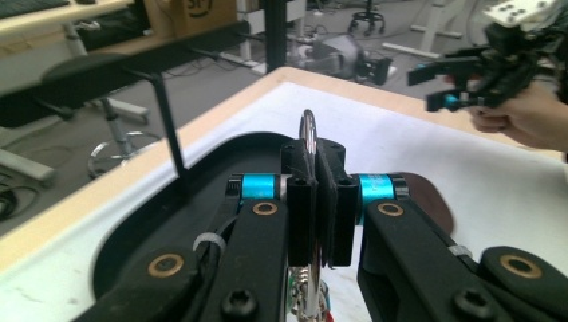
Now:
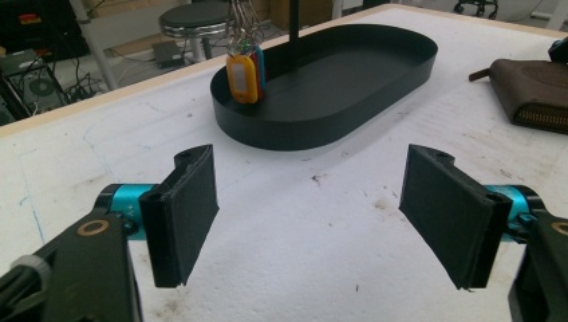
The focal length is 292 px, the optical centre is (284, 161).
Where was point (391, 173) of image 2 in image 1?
out of view
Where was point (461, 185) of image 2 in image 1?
on the gripper
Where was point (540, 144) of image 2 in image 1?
hidden
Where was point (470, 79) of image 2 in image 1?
hidden
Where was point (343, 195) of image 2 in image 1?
out of view
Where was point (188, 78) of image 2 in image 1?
[70, 231]
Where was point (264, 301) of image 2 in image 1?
out of view
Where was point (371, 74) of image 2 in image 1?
hidden
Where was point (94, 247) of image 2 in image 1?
on the gripper
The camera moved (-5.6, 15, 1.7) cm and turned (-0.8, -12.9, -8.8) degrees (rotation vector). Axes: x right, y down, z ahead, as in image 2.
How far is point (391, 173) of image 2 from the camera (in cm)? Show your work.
Same point in image 1: out of view, so can't triangulate
Estimated depth ≈ 22.5 cm
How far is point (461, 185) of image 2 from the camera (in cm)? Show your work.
Same point in image 1: it moves with the camera, so can't triangulate
Estimated depth ≈ 7.6 cm
